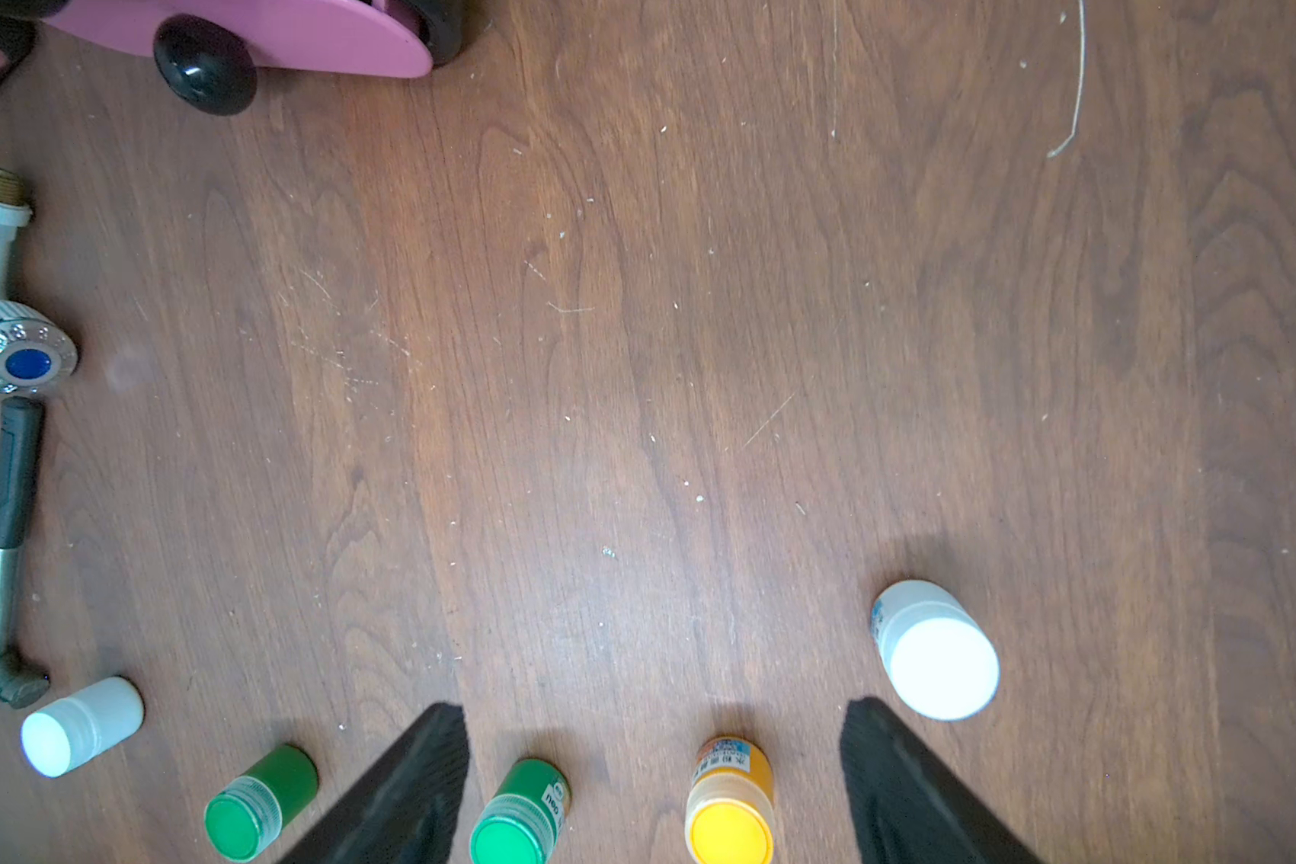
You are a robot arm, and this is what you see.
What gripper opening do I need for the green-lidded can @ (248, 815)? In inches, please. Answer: Approx. 1.2 inches
